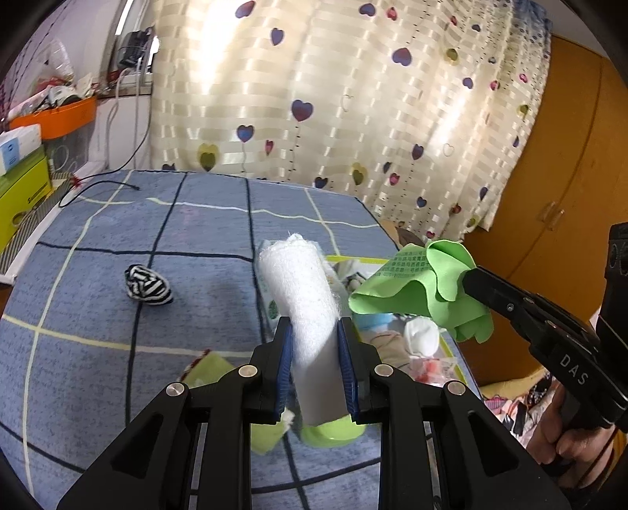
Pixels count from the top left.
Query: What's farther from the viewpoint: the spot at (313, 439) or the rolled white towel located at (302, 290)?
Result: The spot at (313, 439)
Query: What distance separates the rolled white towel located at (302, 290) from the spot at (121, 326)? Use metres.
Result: 0.253 m
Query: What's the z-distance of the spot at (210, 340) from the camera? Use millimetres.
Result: 256 mm
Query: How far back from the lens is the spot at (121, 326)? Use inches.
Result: 8.5 in
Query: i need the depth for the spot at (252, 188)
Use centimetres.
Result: 55.4 cm
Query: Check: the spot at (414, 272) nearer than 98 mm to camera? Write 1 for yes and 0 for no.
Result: 0
